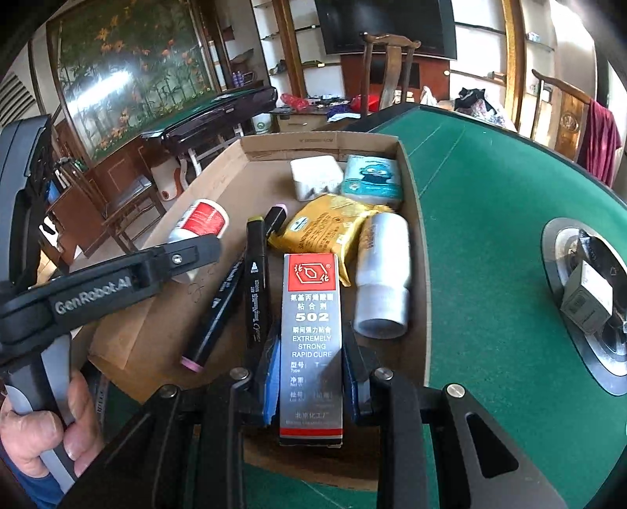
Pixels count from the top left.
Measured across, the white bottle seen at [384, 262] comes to 1.3 in.
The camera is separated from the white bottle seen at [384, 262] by 5.3 in.
